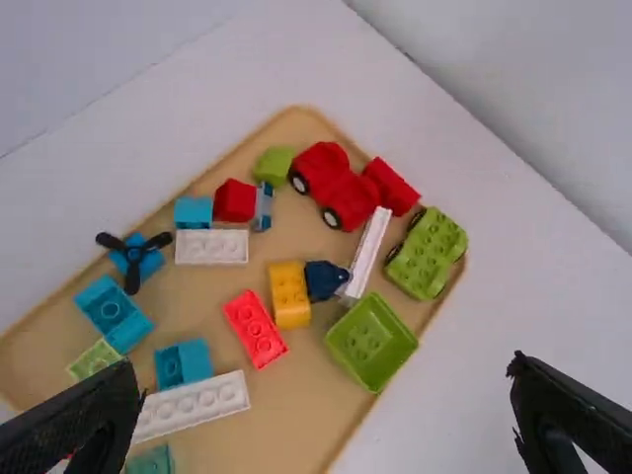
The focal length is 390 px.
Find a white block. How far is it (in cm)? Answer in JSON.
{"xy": [183, 407], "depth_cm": 30.4}
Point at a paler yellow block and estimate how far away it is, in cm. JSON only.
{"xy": [290, 301], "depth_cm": 34.8}
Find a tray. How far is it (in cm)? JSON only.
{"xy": [308, 404], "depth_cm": 34.2}
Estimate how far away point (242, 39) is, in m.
0.458
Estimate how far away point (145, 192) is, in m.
0.370
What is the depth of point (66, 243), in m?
0.338
